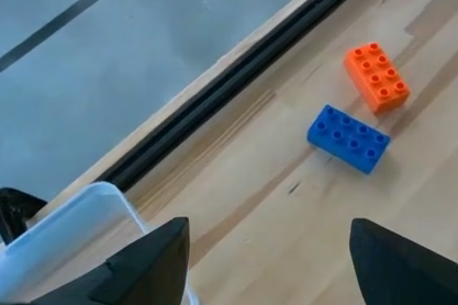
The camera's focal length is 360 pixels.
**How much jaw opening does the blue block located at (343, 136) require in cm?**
3.6

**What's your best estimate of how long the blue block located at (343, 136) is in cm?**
6.3

